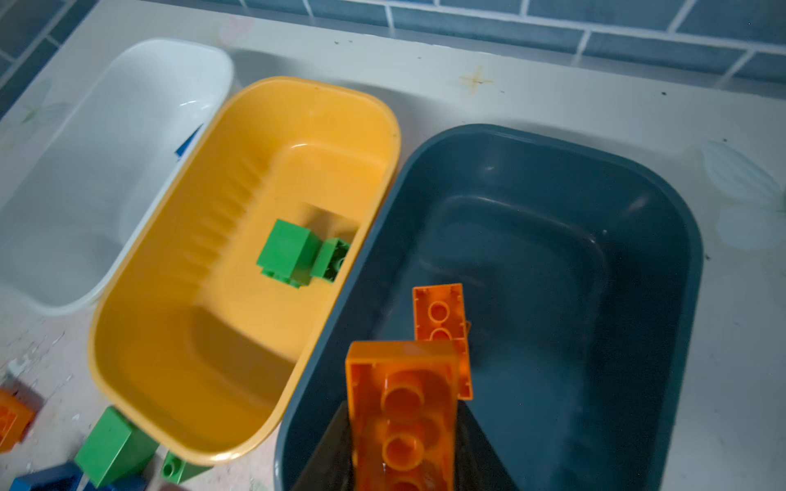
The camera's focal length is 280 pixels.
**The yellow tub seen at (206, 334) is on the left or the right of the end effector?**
left

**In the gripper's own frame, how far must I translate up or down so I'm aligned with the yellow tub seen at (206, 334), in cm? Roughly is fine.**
down 8 cm

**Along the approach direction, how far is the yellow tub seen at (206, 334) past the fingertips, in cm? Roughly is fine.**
13 cm

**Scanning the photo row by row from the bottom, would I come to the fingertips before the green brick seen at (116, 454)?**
no

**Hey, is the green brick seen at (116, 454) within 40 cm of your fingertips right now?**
yes

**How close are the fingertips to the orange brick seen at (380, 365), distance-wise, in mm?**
36 mm

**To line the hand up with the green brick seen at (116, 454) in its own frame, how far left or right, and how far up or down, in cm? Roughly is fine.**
left 20 cm and down 12 cm

